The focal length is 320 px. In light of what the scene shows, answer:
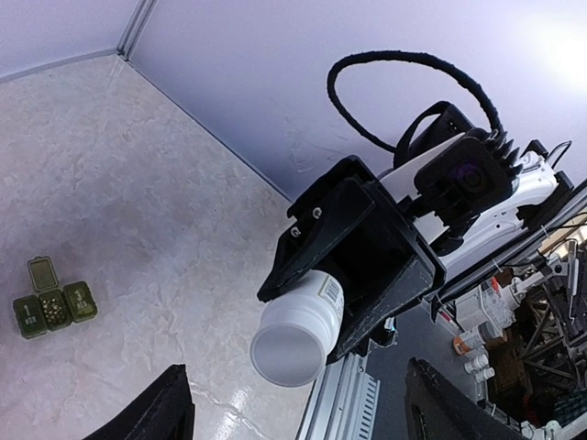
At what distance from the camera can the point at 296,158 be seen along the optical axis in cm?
70.8

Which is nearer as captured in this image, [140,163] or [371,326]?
[371,326]

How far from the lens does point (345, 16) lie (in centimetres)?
52.5

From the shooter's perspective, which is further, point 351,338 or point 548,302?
point 548,302

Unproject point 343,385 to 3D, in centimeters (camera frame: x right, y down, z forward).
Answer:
(7.6, 25.5, 45.5)

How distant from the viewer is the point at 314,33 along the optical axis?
21.97 inches

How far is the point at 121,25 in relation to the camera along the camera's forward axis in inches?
23.13

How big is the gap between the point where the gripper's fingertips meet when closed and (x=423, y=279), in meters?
0.100

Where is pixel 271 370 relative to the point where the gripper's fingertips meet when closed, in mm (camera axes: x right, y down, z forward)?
(-9, 4, 16)

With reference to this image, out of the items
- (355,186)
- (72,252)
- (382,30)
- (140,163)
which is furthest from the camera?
(382,30)

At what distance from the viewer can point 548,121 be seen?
1.622ft

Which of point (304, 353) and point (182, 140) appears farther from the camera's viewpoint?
point (182, 140)

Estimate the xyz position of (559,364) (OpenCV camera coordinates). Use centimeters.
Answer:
(290.4, 157.8, 247.0)

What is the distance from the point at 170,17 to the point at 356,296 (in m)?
0.738

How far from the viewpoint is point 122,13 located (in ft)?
1.815

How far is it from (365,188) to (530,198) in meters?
0.313

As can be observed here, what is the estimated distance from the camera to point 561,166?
1.721 feet

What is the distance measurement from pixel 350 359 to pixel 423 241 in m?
0.376

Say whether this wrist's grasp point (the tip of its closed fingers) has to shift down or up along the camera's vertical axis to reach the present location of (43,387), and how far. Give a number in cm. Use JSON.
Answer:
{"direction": "down", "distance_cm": 11.0}

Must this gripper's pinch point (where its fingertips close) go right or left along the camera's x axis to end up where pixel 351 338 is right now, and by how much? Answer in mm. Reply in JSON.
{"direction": "right", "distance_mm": 24}

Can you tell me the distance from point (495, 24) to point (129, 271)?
0.721 m

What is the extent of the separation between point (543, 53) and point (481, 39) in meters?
0.135

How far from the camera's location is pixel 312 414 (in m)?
0.390

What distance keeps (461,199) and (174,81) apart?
73.3cm

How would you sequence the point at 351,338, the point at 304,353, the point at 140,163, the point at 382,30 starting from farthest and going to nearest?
the point at 382,30, the point at 140,163, the point at 351,338, the point at 304,353

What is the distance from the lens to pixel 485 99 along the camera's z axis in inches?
5.60

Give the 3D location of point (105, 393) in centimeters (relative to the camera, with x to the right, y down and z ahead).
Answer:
(-19.0, 17.5, 25.7)
